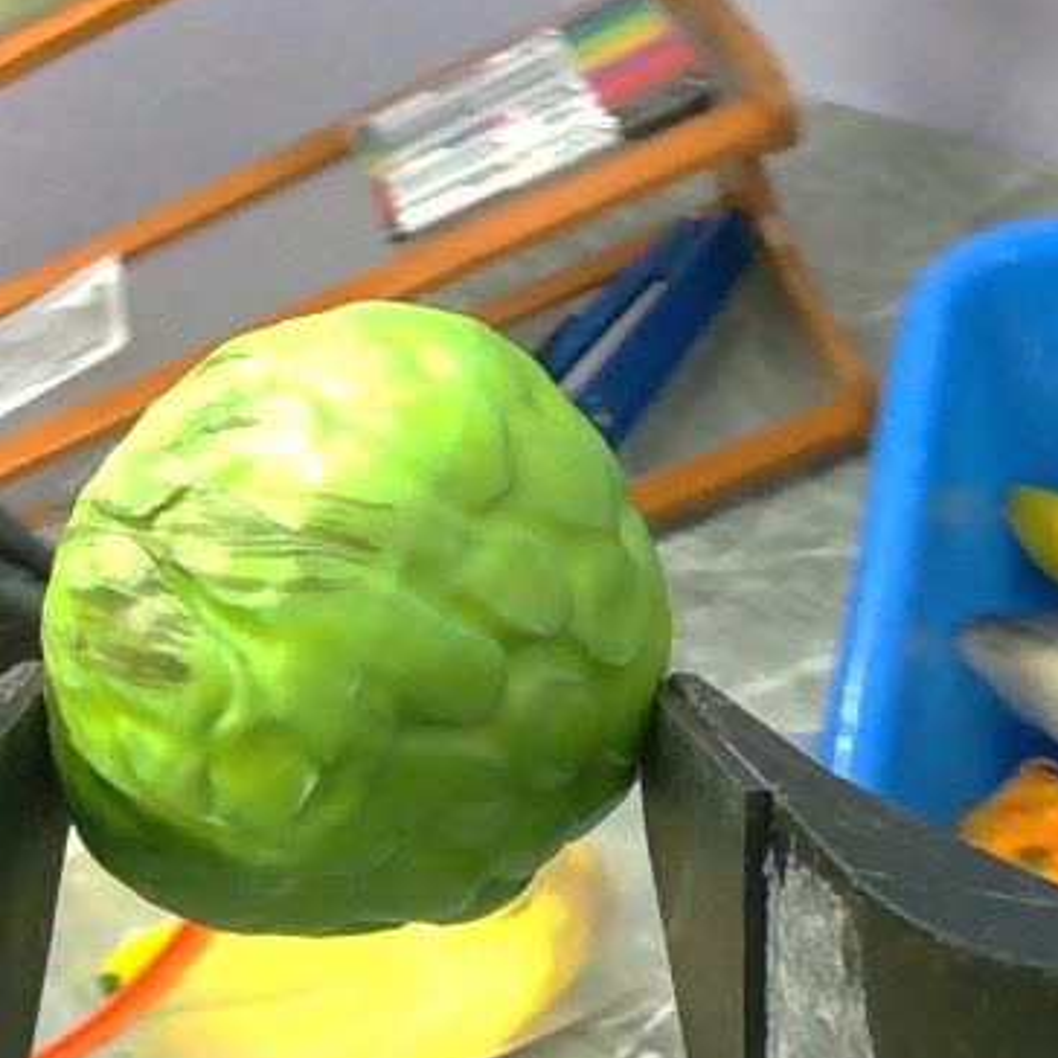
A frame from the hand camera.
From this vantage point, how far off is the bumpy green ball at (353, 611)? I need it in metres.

approximately 0.115 metres

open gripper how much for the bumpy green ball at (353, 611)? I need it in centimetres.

approximately 6.5 centimetres

